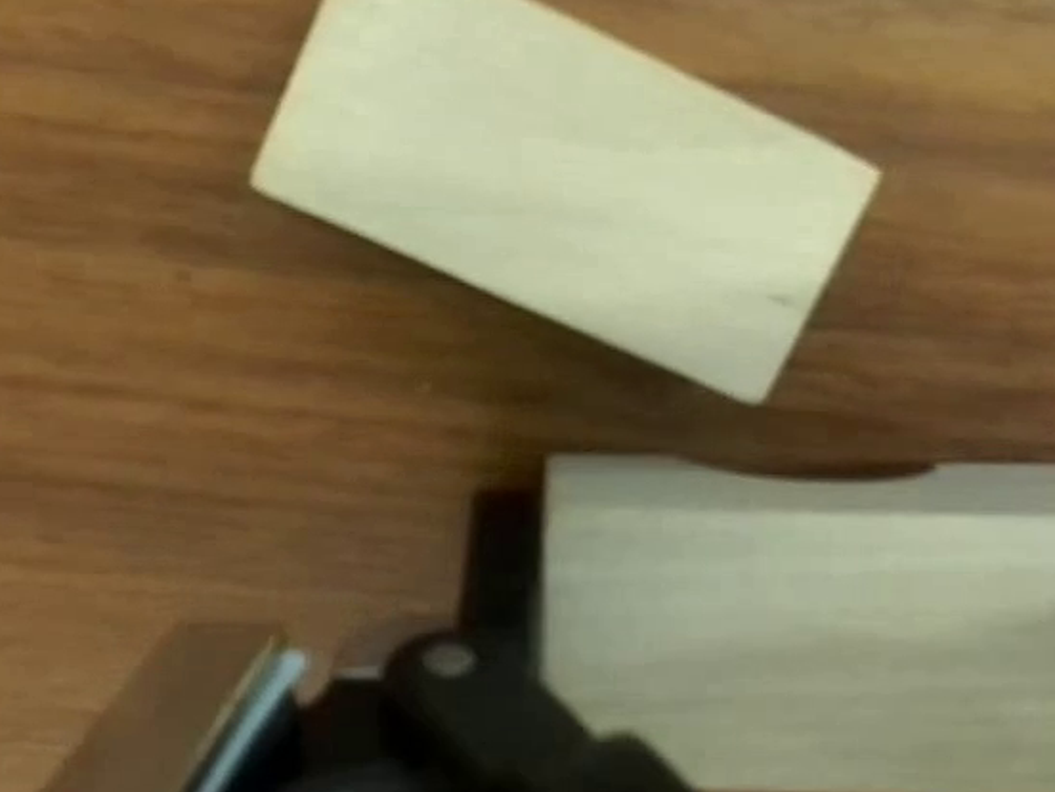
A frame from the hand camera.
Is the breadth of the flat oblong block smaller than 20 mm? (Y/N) N
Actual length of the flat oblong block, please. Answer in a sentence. I make the flat oblong block about 62 mm.
